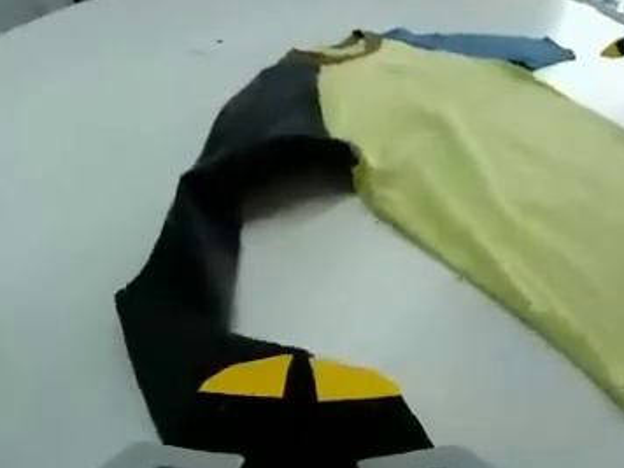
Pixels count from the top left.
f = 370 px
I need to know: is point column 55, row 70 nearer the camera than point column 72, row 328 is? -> No.
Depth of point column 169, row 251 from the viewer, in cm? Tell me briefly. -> Somewhere near 18.9 cm.
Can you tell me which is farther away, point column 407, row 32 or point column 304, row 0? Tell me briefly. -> Probably point column 304, row 0.
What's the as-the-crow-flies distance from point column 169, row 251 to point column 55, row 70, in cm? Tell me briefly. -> That's roughly 39.0 cm.
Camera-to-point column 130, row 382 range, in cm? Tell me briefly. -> 15.3 cm.
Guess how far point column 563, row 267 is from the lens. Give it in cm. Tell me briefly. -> I'd say 20.5 cm.
